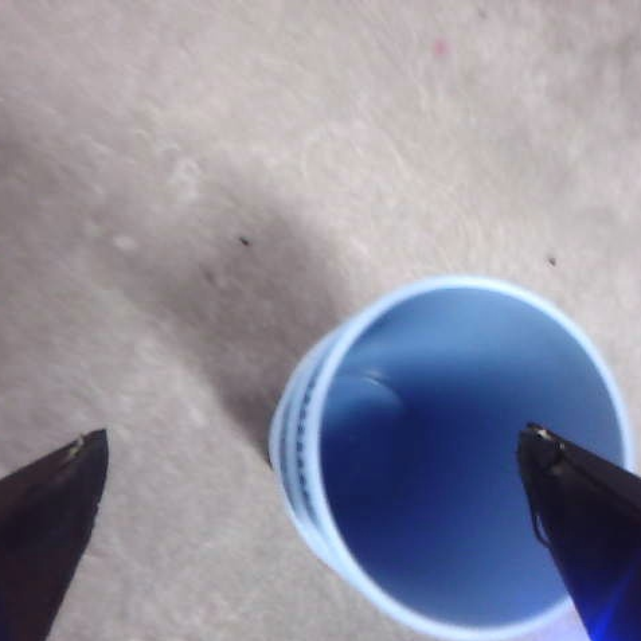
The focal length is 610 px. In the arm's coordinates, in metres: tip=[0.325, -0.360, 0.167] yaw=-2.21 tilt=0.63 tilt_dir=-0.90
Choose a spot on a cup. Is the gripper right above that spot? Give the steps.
Cup: pixel (401, 417)
Going straight down, the gripper lands at: (311, 447)
Gap right in the image ≈ 0.064 m
Gap up in the image ≈ 0.020 m
Image right, in the arm's axes = (cos(yaw), sin(yaw)) = (cos(-2.21), sin(-2.21)) = (-0.597, -0.803)
Image up, in the arm's axes = (-sin(yaw), cos(yaw)) = (0.803, -0.597)
Move = gap right × image right + gap up × image up = 0.064 × (-0.597, -0.803) + 0.020 × (0.803, -0.597) = (-0.022, -0.063) m
New position = tip + move = (0.325, -0.360) + (-0.022, -0.063) = (0.303, -0.423) m
Length of the move = √((-0.022)² + (-0.063)²) = 0.067 m
Lined up (within 0.02 m)? 0.067 ≥ 0.02, so no
